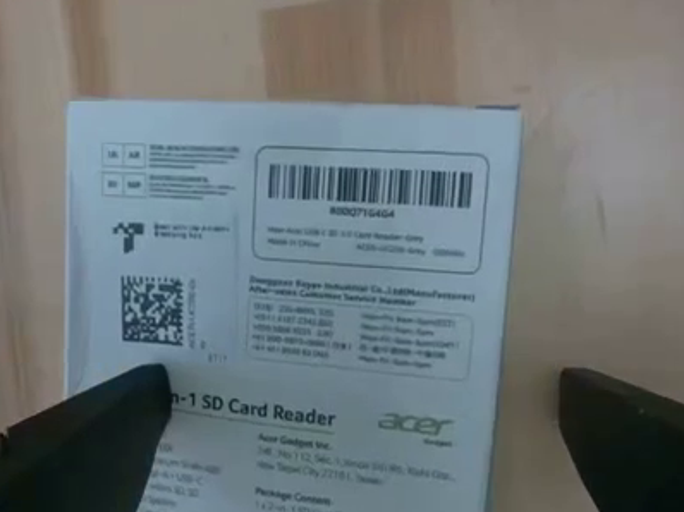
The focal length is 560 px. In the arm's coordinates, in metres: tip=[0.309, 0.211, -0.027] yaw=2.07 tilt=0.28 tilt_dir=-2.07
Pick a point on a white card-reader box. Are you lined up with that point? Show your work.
White card-reader box: at (299, 304)
Where the gripper would land: (363, 382)
Offset right in the image ≈ -0.011 m
Offset up in the image ≈ 0.016 m
Image right, in the arm's axes = (cos(yaw), sin(yaw)) = (cos(2.07), sin(2.07)) = (-0.479, 0.878)
Image up, in the arm's axes = (-sin(yaw), cos(yaw)) = (-0.878, -0.479)
Move = offset right × image right + offset up × image up = -0.011 × (-0.479, 0.878) + 0.016 × (-0.878, -0.479) = (-0.009, -0.017) m
New position = tip + move = (0.309, 0.211) + (-0.009, -0.017) = (0.300, 0.194) m
Length of the move = √((-0.009)² + (-0.017)²) = 0.019 m
Lined up (within 0.02 m)? 0.019 < 0.02, so yes
